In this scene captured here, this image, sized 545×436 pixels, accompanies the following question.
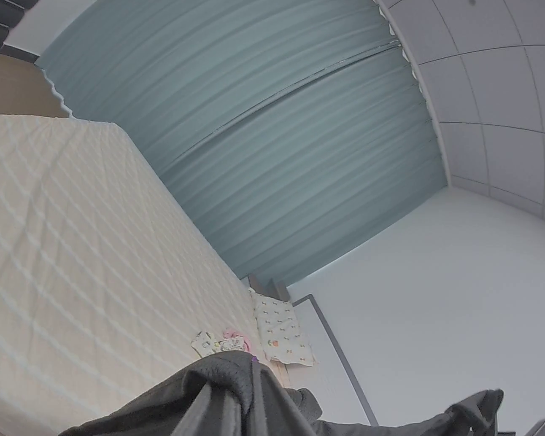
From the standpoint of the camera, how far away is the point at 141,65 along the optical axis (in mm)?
1415

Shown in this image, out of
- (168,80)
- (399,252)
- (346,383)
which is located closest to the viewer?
(346,383)

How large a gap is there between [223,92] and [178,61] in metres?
0.450

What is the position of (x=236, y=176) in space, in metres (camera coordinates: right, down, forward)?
(-0.298, -0.357, 1.837)

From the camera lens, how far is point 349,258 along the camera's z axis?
2.174 m

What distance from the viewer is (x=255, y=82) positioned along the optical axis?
1.648m

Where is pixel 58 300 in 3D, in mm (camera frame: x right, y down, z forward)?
(-470, 167, 321)

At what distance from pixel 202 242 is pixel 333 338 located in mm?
1195

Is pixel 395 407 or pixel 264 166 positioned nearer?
pixel 395 407

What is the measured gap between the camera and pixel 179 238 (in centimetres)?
116.3

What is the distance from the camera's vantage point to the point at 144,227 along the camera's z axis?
34.16 inches

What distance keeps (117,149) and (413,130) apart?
2544mm

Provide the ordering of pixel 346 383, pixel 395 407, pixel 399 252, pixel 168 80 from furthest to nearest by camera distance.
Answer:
pixel 399 252 > pixel 168 80 > pixel 346 383 > pixel 395 407

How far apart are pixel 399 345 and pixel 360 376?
0.323 m

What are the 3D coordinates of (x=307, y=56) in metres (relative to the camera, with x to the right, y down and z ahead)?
(0.320, -1.354, 1.656)

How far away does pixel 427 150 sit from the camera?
2124 mm

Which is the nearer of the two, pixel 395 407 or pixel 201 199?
pixel 395 407

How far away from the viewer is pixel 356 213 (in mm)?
2177

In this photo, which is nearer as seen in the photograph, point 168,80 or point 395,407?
point 395,407

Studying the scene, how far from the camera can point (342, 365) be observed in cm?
123.4

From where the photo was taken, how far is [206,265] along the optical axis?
51.40 inches

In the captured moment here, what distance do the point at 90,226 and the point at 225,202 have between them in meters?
1.348

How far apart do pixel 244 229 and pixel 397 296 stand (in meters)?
1.404
